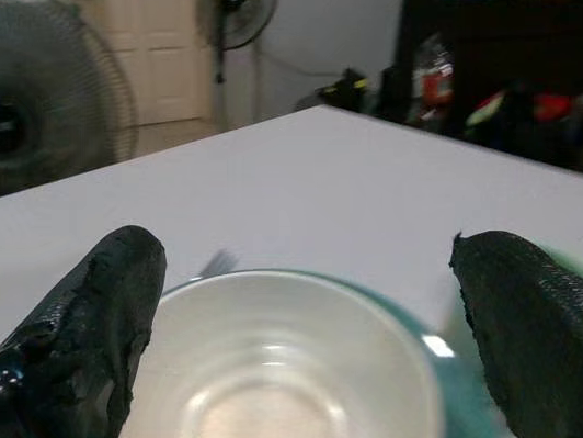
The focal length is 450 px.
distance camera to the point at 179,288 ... 9 inches
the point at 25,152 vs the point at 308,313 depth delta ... 19 inches
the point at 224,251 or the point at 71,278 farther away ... the point at 224,251
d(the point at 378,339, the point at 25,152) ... 28 inches
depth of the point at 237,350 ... 9 inches
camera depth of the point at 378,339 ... 8 inches
